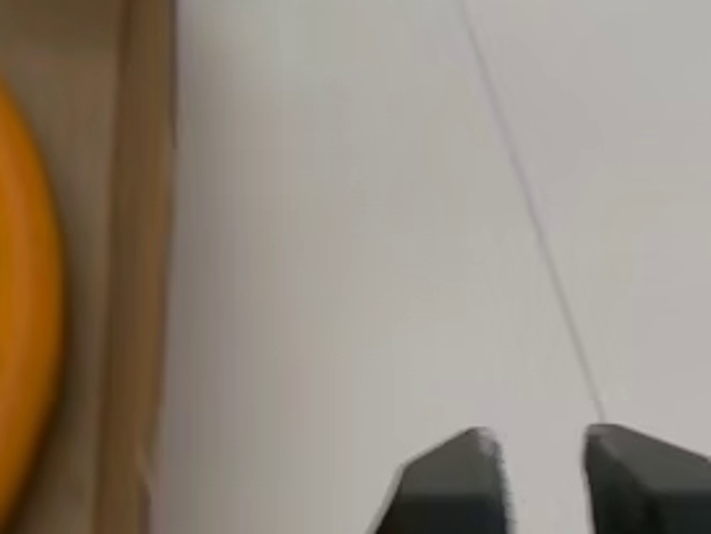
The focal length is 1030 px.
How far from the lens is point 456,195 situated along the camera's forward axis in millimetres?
230

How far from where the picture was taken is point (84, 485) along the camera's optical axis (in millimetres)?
179

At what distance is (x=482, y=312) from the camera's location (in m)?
0.219

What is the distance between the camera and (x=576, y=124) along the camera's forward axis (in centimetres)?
25.0

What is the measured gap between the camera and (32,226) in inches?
7.12

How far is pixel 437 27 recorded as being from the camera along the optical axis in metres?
0.250

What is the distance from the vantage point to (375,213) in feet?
0.727

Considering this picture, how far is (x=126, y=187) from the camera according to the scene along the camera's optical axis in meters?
0.189

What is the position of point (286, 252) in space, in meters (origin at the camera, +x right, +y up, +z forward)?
(-0.014, 0.003, 0.211)

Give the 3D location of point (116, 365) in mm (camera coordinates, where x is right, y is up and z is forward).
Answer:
(-40, -17, 177)

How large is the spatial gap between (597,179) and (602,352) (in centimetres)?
4.5

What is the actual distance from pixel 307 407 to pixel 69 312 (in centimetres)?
4.6

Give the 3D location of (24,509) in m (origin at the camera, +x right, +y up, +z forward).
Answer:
(-0.055, -0.040, 0.174)

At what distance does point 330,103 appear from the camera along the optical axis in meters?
0.231
